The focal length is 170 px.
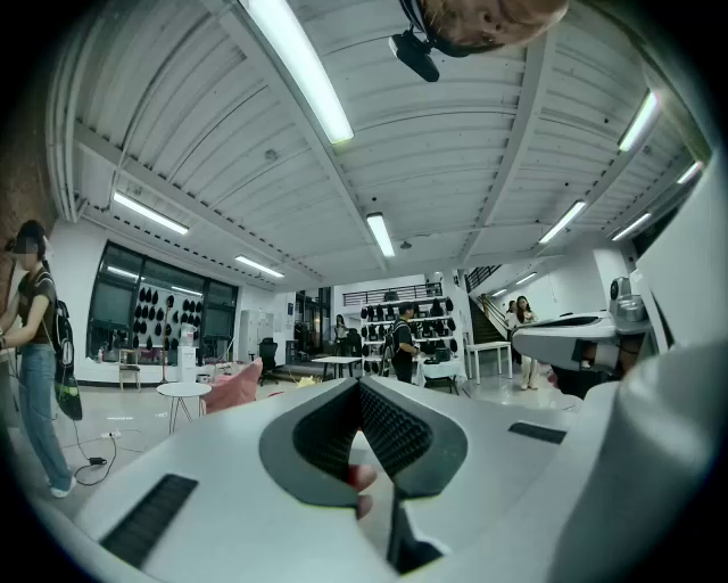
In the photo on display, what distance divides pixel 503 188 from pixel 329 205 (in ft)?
7.525

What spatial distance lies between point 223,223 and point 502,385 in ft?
17.986

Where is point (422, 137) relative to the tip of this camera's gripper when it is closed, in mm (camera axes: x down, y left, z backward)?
(-1551, -595, -1159)

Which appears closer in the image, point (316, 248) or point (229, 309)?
point (316, 248)

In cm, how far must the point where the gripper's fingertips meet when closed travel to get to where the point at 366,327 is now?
373.3

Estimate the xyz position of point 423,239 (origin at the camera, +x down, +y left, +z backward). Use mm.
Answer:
(-1019, -1248, -3175)

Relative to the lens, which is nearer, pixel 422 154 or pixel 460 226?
pixel 422 154

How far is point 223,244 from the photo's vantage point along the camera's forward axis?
2.807 metres

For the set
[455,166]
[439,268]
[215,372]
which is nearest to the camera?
[455,166]

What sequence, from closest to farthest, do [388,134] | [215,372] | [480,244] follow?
[388,134], [215,372], [480,244]

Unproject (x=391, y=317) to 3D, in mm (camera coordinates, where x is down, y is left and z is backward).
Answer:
(573, -697, -3721)

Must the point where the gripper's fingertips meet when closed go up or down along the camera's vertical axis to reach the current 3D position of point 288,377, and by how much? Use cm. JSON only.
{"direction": "down", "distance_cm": 219.9}

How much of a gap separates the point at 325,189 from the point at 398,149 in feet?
3.198

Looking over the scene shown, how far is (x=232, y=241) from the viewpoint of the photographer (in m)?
2.783

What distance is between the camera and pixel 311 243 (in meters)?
3.119

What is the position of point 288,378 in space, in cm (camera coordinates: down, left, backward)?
(226.7, 186.5, -396.0)

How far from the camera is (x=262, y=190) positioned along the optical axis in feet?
5.893

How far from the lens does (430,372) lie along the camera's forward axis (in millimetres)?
2344

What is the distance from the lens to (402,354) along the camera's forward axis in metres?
2.205

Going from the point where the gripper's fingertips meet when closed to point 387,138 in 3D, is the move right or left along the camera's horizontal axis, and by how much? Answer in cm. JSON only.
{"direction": "right", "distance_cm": 25.1}

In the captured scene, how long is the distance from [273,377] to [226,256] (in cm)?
330.7

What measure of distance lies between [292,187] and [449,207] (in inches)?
87.57

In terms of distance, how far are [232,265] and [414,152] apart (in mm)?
4586

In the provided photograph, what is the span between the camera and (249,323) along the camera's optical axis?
4.004 meters

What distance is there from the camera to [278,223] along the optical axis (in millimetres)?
2474

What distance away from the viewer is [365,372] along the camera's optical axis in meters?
3.496

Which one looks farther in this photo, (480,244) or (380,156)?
(480,244)
